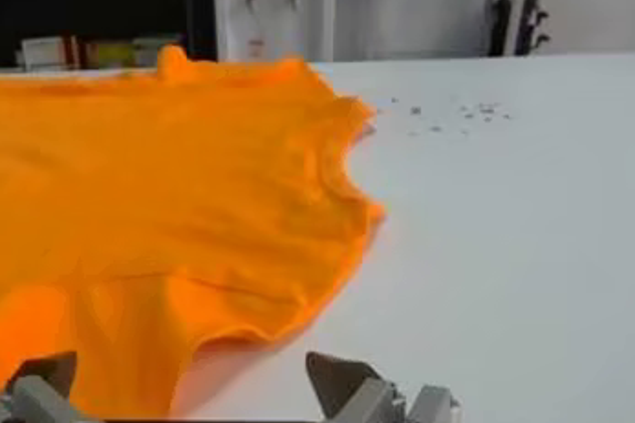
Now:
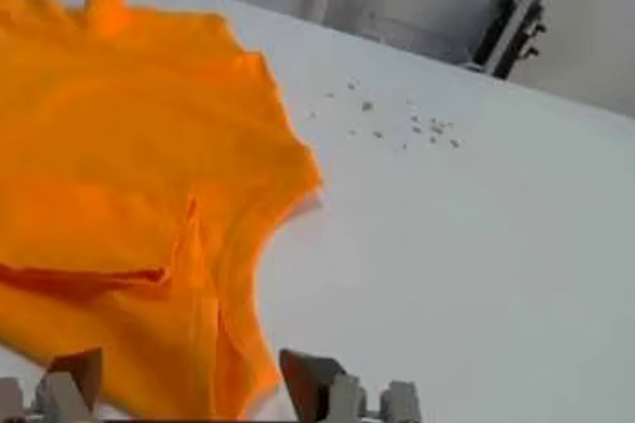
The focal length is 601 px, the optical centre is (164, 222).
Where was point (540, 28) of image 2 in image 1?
[542, 15]
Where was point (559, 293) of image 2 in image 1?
out of view
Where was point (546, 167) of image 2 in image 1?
[605, 112]
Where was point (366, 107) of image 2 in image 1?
[415, 111]
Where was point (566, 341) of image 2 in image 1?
out of view
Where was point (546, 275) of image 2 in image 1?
out of view
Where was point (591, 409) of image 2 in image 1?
out of view
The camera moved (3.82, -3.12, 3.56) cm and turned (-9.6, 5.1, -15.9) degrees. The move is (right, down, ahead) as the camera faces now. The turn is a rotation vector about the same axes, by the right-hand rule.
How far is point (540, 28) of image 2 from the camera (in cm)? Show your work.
Same point in image 1: (542, 15)
Lens distortion: small
Corrected for the turn = (542, 15) rotated by (9.6, -5.1, 15.9) degrees = (546, 20)
Shift in y = 20 - 28 = -8 px, too small to triangulate
Depth by eye ≈ 152.7 cm
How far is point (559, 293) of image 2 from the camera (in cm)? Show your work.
Same point in image 1: out of view, so can't triangulate
Depth by eye ≈ 33.2 cm
